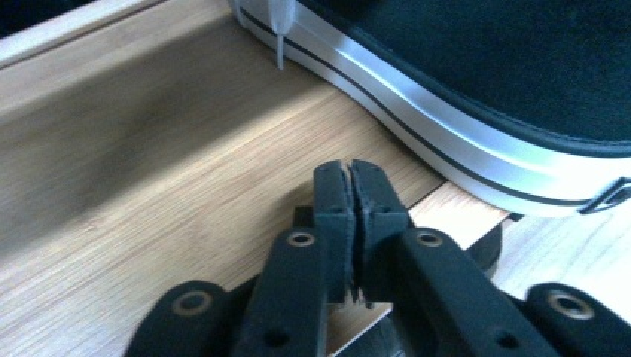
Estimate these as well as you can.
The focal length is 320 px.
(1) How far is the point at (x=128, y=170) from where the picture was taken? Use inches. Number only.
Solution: 5.1
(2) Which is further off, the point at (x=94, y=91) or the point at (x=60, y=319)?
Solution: point at (x=94, y=91)
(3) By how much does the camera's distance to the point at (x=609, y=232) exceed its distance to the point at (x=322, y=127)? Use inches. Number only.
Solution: 5.9
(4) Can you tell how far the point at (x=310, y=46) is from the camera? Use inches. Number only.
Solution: 5.3
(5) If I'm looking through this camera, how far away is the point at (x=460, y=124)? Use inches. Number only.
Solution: 4.0
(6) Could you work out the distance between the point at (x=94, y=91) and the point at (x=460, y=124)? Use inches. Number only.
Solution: 6.4
